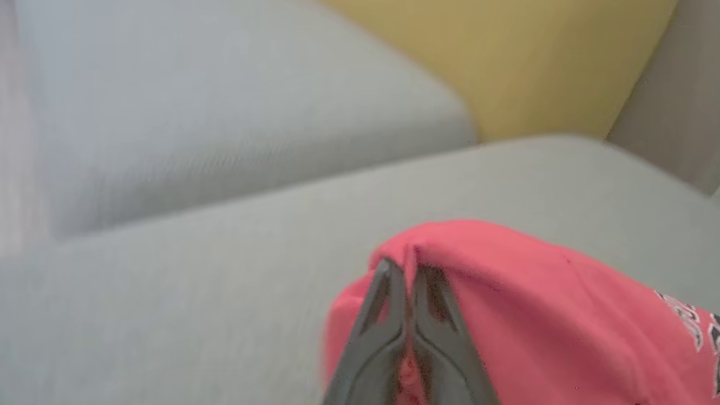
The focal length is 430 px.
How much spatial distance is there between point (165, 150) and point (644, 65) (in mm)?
789

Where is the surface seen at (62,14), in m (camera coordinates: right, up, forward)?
(-0.460, 0.292, 0.713)

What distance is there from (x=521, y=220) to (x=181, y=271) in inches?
11.03

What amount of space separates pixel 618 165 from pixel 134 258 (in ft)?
1.787

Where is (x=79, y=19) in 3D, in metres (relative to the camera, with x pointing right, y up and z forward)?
(-0.421, 0.275, 0.691)

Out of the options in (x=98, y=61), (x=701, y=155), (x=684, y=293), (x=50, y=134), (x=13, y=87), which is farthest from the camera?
(x=13, y=87)

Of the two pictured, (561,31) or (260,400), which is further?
(561,31)

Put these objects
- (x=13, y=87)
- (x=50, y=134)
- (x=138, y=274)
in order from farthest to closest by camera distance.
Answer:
(x=13, y=87)
(x=50, y=134)
(x=138, y=274)

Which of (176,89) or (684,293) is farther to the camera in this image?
(176,89)

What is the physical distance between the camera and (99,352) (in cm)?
23.2

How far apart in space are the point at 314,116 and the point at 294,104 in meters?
0.030

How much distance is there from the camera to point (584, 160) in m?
0.518

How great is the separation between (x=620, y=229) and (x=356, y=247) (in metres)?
0.268

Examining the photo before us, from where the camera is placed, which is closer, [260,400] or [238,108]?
[260,400]

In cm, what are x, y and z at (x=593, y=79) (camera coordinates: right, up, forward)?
(38.5, 20.4, 67.3)

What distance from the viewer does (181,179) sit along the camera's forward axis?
461mm

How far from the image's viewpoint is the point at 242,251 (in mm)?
307

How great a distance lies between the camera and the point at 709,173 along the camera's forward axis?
0.699 m

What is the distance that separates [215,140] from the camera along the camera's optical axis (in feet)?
1.606

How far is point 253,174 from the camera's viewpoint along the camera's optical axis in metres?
0.498

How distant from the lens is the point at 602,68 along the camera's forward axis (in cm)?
66.7

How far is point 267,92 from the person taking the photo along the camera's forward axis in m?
0.565

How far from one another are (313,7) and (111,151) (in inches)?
23.84
